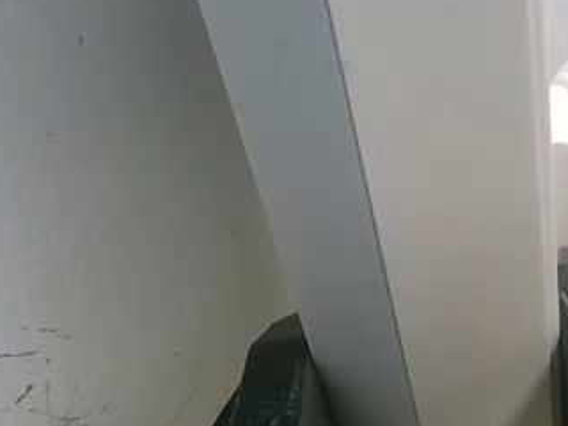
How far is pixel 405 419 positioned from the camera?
7.5cm

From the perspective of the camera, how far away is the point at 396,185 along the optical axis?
65 mm

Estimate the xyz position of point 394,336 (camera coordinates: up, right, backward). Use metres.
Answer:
(-0.013, 0.011, -0.070)

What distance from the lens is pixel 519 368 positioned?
7.1 cm

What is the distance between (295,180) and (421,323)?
0.019 meters

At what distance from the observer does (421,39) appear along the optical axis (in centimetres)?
6.2

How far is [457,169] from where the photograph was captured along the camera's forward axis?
0.064m

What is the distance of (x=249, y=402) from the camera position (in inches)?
2.89

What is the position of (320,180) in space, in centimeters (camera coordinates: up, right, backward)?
(0.3, 0.4, -6.7)

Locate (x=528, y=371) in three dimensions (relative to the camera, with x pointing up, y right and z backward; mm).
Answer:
(-17, 26, -72)

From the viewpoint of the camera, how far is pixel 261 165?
0.069 meters

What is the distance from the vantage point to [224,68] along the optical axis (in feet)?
0.219

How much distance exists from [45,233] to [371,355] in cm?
5.7

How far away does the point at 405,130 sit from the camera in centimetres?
6.4
